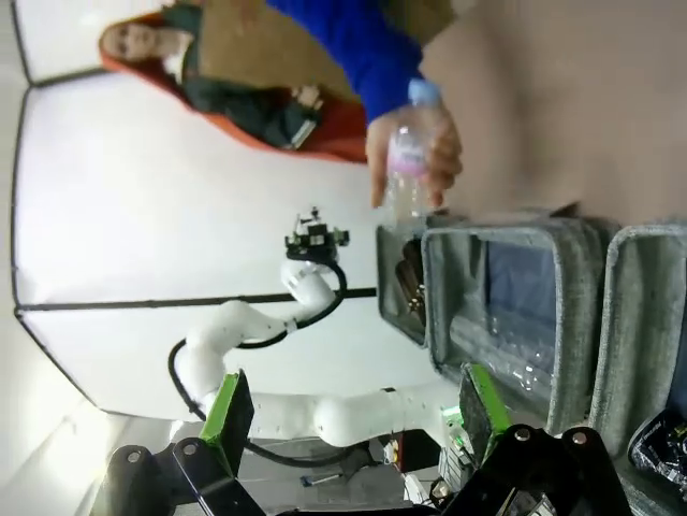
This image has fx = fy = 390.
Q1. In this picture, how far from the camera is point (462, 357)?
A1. It's roughly 0.589 m from the lens.

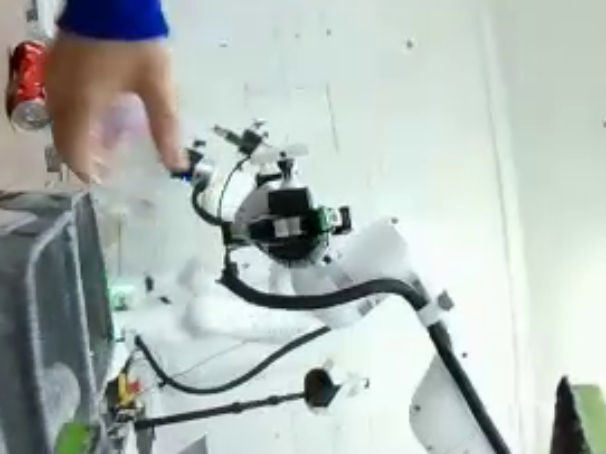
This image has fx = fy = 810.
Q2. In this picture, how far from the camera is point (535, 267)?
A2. It's roughly 3.639 m from the lens.

